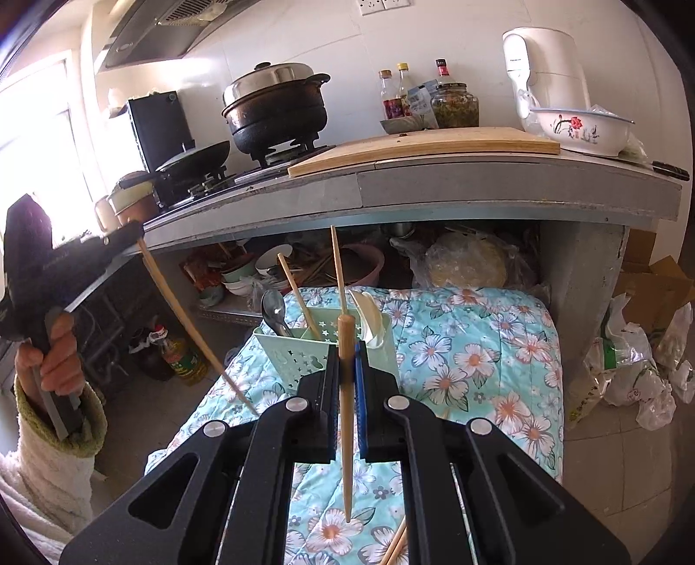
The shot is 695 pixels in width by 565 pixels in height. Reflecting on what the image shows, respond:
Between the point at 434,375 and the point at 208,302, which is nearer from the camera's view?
the point at 434,375

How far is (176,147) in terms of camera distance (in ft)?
3.275

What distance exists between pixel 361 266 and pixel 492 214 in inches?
19.01

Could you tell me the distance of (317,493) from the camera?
26.8 centimetres

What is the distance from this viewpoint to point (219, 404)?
42.1cm

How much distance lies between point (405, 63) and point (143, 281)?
5.876ft

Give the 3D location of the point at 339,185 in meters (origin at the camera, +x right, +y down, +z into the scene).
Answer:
(-0.008, -0.161, 0.403)

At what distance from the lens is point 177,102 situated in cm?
93.1

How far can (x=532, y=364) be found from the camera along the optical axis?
1.055 ft

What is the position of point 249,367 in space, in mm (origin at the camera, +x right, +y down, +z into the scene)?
(-183, 156, 479)

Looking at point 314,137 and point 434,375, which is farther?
point 314,137

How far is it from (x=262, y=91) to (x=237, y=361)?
2.041 ft

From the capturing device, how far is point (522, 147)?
278mm

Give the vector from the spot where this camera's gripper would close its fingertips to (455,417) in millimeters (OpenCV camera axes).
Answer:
(145, 137, 174)

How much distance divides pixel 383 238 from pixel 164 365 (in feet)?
4.112

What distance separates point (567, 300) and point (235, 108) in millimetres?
883

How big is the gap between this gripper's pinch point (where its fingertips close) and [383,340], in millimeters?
158

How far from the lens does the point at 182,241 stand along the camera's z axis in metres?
0.646

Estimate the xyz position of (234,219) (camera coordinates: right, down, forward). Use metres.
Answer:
(-0.235, -0.144, 0.524)

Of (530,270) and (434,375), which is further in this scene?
(530,270)

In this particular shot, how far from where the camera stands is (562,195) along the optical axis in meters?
0.272

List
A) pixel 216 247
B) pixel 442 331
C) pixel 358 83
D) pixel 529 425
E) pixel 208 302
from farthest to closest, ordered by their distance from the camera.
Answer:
1. pixel 216 247
2. pixel 208 302
3. pixel 358 83
4. pixel 442 331
5. pixel 529 425

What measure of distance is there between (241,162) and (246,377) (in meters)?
1.021

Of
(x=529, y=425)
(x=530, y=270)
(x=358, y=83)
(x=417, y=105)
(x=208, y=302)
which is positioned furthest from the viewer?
(x=208, y=302)

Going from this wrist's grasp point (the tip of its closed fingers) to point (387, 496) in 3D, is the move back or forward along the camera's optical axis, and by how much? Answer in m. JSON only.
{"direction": "forward", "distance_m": 0.116}

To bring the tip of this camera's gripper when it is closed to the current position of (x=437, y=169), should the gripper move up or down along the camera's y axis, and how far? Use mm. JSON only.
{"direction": "up", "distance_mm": 202}

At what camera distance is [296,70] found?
50.8 cm
